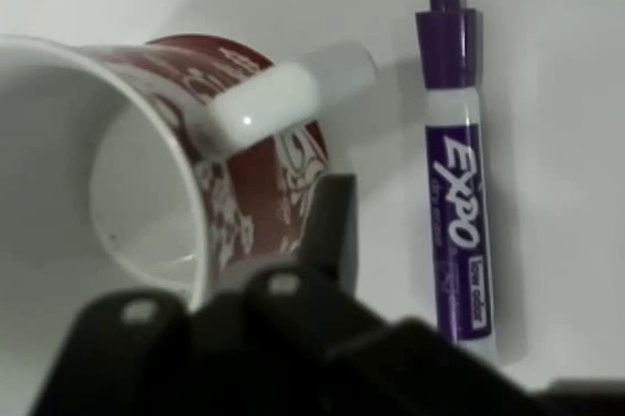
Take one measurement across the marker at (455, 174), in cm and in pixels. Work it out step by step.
True size ~ 1.7 cm
Endpoints: (426, 176), (484, 174)
Apparent size = sqrt((484 - 426)**2 + (176 - 174)**2) = 58 px
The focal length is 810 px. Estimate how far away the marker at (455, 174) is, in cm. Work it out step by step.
Depth = focal length * true size / apparent size = 810 * 1.7 / 58 = 23.7 cm
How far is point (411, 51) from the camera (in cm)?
25.4
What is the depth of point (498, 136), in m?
0.252
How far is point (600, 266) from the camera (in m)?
0.250
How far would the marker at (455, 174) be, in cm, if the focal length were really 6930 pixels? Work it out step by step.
Depth = focal length * true size / apparent size = 6930 * 1.7 / 58 = 203.1 cm
